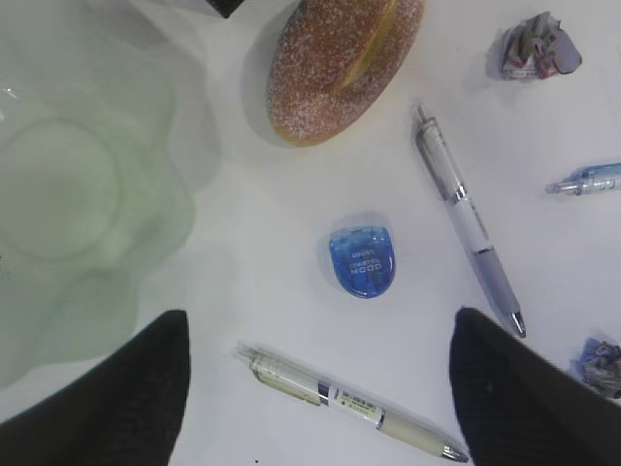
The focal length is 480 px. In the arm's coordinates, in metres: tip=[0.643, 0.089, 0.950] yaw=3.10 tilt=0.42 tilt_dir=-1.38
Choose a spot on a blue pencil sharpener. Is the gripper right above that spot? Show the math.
Blue pencil sharpener: pixel (362, 261)
Going straight down, the gripper lands at: (344, 283)
Error right in the image: about 0.010 m
Error up in the image: about 0.013 m
Image right, in the arm's axes = (cos(yaw), sin(yaw)) = (cos(3.10), sin(3.10)) = (-0.999, 0.042)
Image up, in the arm's axes = (-sin(yaw), cos(yaw)) = (-0.042, -0.999)
Move = error right * image right + error up * image up = 0.010 * (-0.999, 0.042) + 0.013 * (-0.042, -0.999) = (-0.011, -0.013) m
Goal = tip + move = (0.643, 0.089) + (-0.011, -0.013) = (0.632, 0.076) m
Length of the move = sqrt((-0.011)^2 + (-0.013)^2) = 0.017 m
Lined up (within 0.02 m)? 0.017 < 0.02, so yes
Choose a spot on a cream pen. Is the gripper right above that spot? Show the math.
Cream pen: pixel (350, 402)
Going straight down, the gripper lands at: (344, 283)
Error right in the image: about 0.003 m
Error up in the image: about -0.070 m
Image right, in the arm's axes = (cos(yaw), sin(yaw)) = (cos(3.10), sin(3.10)) = (-0.999, 0.042)
Image up, in the arm's axes = (-sin(yaw), cos(yaw)) = (-0.042, -0.999)
Move = error right * image right + error up * image up = 0.003 * (-0.999, 0.042) + (-0.070) * (-0.042, -0.999) = (0.000, 0.070) m
Goal = tip + move = (0.643, 0.089) + (0.000, 0.070) = (0.643, 0.159) m
Length of the move = sqrt(0.000^2 + 0.070^2) = 0.070 m
Lined up (within 0.02 m)? 0.070 >= 0.02, so no
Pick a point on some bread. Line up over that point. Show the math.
Bread: pixel (343, 68)
Going straight down, the gripper lands at: (344, 283)
Error right in the image: about 0.000 m
Error up in the image: about 0.112 m
Image right, in the arm's axes = (cos(yaw), sin(yaw)) = (cos(3.10), sin(3.10)) = (-0.999, 0.042)
Image up, in the arm's axes = (-sin(yaw), cos(yaw)) = (-0.042, -0.999)
Move = error right * image right + error up * image up = 0.000 * (-0.999, 0.042) + 0.112 * (-0.042, -0.999) = (-0.005, -0.112) m
Goal = tip + move = (0.643, 0.089) + (-0.005, -0.112) = (0.638, -0.023) m
Length of the move = sqrt((-0.005)^2 + (-0.112)^2) = 0.112 m
Lined up before the move (within 0.02 m)? 0.112 >= 0.02, so no
